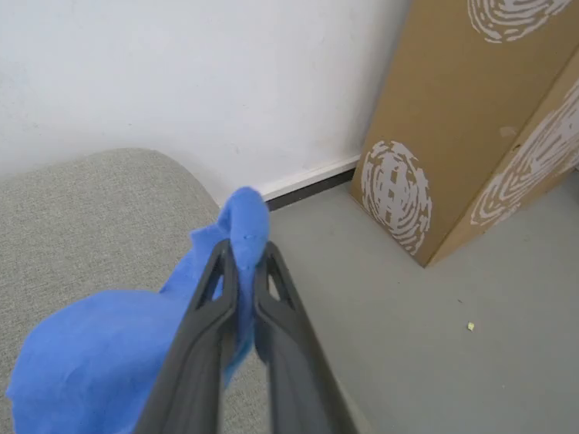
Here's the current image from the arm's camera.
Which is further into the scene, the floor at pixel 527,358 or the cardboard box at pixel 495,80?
Looks like the floor.
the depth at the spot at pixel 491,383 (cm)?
Somewhere near 66.8cm.
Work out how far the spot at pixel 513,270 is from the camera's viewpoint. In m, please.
The camera is 0.849m from the spot at pixel 513,270.
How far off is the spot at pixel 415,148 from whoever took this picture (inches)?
Estimated at 28.3in.
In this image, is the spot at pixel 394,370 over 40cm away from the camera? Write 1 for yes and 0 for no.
1
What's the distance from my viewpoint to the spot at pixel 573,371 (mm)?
I'd estimate 702mm.
